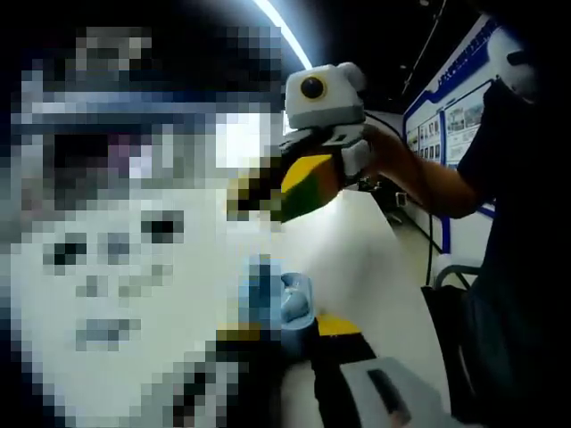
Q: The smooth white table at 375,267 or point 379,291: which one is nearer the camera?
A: point 379,291
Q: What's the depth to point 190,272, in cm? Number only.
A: 17.1
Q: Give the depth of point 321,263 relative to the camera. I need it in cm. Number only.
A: 20.3
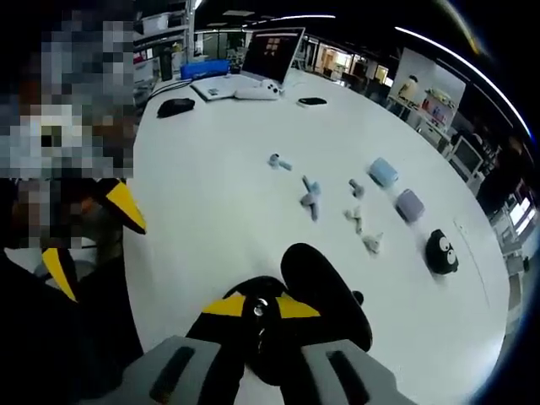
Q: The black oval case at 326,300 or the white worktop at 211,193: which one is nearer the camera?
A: black oval case
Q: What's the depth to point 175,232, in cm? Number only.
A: 17.1
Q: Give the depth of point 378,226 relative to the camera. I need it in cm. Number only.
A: 20.0
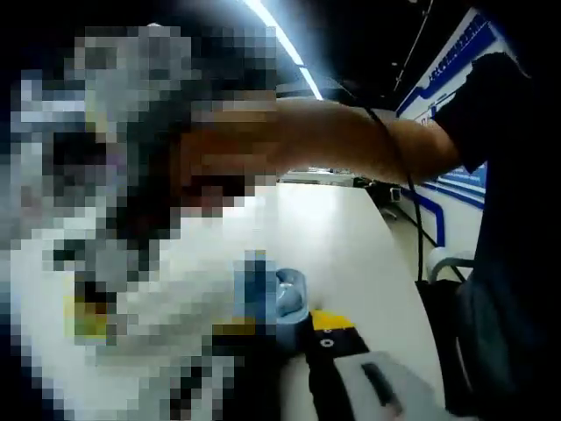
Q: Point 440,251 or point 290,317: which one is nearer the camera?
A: point 290,317
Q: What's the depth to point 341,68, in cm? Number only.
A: 251.4
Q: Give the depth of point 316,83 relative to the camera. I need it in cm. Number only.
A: 300.3
